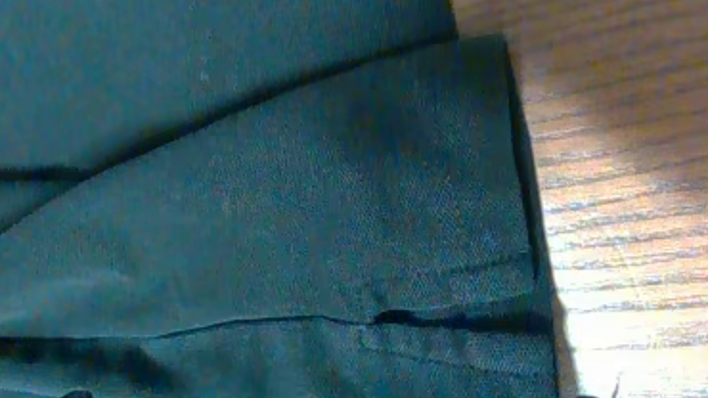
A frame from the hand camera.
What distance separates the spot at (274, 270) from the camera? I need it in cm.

Close to 18.1 centimetres.

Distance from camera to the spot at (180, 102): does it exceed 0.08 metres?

yep

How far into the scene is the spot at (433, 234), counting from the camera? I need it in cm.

Close to 16.4 centimetres.

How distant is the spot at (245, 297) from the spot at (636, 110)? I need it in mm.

117 millimetres

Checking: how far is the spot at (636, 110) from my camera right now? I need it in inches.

It's 5.7 inches away.

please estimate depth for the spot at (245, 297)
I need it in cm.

Roughly 18.6 centimetres from the viewpoint.

